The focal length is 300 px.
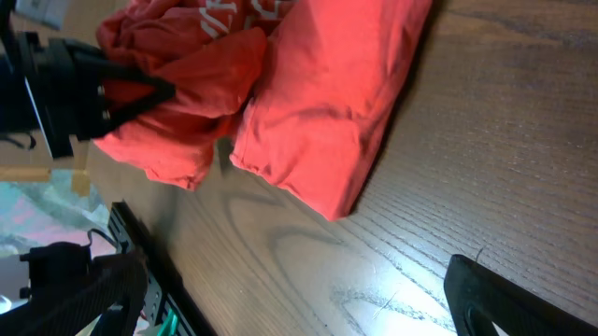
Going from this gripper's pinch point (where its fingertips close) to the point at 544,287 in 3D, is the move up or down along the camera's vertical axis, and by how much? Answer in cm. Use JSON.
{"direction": "down", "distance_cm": 3.3}

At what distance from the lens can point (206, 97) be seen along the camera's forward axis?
267mm

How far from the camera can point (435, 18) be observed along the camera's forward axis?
221 mm

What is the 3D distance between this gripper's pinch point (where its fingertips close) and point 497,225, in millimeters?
155

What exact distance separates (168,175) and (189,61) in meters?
0.115

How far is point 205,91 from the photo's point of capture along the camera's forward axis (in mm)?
265

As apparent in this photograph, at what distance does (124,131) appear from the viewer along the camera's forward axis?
262 mm

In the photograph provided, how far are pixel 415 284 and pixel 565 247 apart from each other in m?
0.091

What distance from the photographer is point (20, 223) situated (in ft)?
2.790

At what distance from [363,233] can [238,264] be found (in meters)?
0.176

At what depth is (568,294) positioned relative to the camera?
6.40 inches

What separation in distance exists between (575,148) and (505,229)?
57mm

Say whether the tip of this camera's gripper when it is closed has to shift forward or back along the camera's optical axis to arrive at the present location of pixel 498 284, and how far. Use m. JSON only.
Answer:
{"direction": "back", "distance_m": 0.022}

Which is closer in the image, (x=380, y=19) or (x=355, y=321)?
(x=380, y=19)

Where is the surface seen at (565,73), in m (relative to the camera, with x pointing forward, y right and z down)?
(0.169, 0.152, -0.053)

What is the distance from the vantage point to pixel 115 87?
234mm

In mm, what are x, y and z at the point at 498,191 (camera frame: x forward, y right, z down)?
(187, 126, 16)

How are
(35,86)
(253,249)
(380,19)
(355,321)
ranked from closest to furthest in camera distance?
(35,86) < (380,19) < (355,321) < (253,249)

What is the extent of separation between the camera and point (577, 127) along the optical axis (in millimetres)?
164

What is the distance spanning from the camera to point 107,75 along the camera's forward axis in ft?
0.728

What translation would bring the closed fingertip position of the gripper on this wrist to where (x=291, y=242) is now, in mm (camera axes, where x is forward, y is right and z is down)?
(208, -4, 41)

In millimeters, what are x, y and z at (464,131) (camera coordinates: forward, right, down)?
(203, 113, -24)

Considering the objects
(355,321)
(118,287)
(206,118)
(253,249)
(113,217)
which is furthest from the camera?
(113,217)

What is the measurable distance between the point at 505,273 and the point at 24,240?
1.152 meters

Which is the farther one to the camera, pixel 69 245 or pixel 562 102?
pixel 69 245

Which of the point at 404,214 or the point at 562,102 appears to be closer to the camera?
the point at 562,102

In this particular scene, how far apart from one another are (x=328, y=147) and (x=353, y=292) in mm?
123
